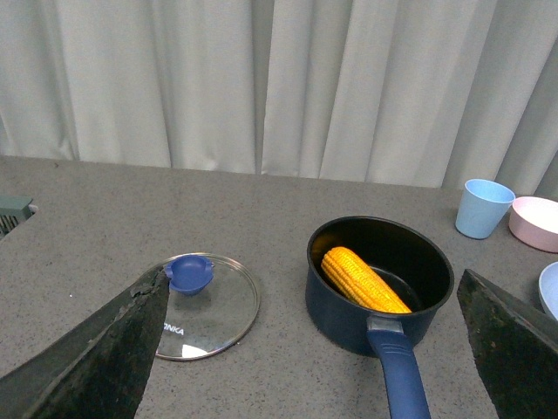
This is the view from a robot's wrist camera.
left or right from the jaws to the pot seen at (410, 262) = right
end effector to the corn axial = 25.4 centimetres
gripper move to the lid seen at (206, 322) (L/R, U/D, F/B) = left: 9.6 centimetres, down: 24.9 centimetres, forward: 21.4 centimetres
left or right from the jaws to the corn = right
